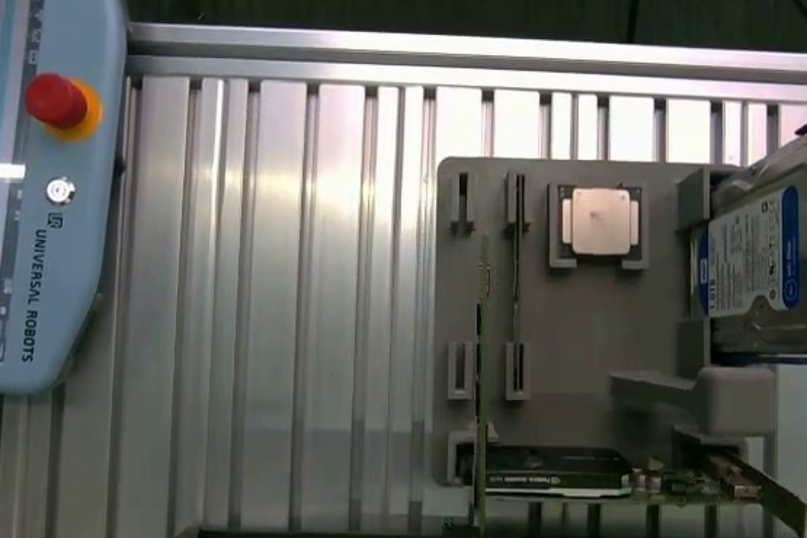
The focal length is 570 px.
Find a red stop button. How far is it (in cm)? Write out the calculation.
Position in the image: (54, 101)
Edge pixels: (46, 122), (67, 79)
Span in the image = sqrt((67 - 46)**2 + (122 - 79)**2) = 48 px
Real span ~ 2.7 cm
Distance = focal length * real span / span in the image = 570 * 2.7 / 48 = 32.1 cm
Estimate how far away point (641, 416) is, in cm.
37.7
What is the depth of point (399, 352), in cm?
37.9
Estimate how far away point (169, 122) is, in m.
0.381
